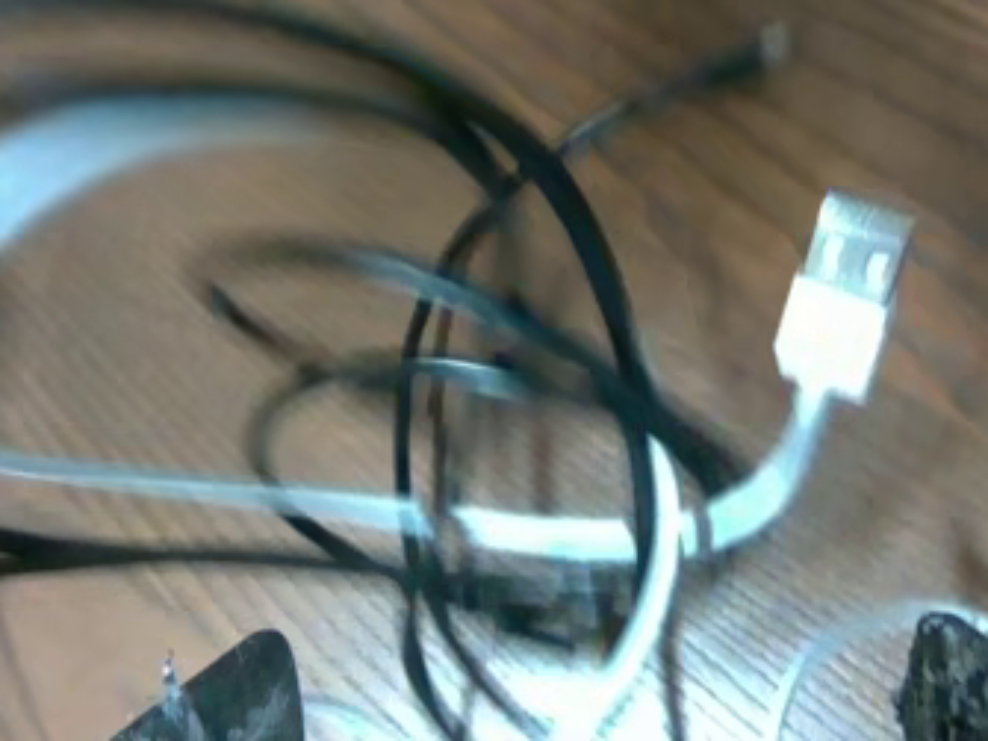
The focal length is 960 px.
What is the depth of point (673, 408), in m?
0.257
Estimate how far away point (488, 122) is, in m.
0.295
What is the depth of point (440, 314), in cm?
29.1
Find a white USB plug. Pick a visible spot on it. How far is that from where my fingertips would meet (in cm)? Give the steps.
Where the fingertips would meet: at (579, 734), depth ≈ 9.5 cm
White USB plug: at (830, 343), depth ≈ 24.3 cm
Forward = object depth − fingertip depth = 24.3 − 9.5 = 14.8 cm
Right of the fingertips ≈ 6.3 cm
Down from the fingertips ≈ -4.5 cm
Total distance = √(forward² + right² + down²) = √(14.8² + 6.3² + (-4.5)²) = 16.7 cm
